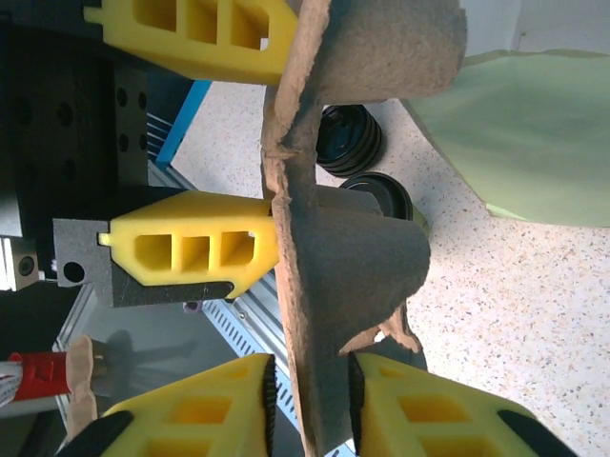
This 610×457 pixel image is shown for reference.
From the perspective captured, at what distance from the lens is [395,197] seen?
1.095 ft

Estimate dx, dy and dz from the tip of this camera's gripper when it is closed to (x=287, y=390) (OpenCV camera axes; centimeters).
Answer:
(-2.7, 17.7, 40.2)

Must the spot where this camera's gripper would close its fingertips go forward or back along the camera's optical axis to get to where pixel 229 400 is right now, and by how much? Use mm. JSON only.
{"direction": "back", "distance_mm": 24}

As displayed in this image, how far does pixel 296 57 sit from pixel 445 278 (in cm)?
37.6

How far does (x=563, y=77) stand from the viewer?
0.508 ft

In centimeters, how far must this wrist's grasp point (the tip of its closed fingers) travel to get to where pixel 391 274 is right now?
3.2

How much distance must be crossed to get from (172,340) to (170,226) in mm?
620

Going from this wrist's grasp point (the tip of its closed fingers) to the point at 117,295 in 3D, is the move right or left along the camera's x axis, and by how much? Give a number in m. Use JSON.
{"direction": "left", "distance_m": 0.054}

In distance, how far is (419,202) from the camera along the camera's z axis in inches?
17.40

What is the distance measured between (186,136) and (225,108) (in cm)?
11.5

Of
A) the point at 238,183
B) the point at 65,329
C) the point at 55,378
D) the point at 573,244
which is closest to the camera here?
the point at 573,244

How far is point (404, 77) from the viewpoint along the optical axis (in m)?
0.087

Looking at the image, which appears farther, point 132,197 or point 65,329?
point 65,329

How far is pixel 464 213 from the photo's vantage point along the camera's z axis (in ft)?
1.343

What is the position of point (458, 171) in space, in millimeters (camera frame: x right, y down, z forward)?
(112, -44, 273)

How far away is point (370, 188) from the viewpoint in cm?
34.4

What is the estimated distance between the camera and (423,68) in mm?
85

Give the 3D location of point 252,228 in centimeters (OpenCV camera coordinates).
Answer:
(-1.6, -0.1, 10.9)

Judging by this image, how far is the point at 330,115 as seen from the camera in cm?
48.3

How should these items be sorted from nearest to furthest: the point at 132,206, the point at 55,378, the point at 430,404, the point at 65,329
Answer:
the point at 430,404 → the point at 132,206 → the point at 55,378 → the point at 65,329

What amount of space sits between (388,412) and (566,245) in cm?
37.0

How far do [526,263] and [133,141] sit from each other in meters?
0.368

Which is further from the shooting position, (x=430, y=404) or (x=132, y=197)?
(x=132, y=197)

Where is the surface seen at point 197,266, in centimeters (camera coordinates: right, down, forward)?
(-3.2, 1.0, 10.9)

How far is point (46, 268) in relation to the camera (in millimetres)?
119

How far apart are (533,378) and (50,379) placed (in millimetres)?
838

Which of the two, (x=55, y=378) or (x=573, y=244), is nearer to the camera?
(x=573, y=244)
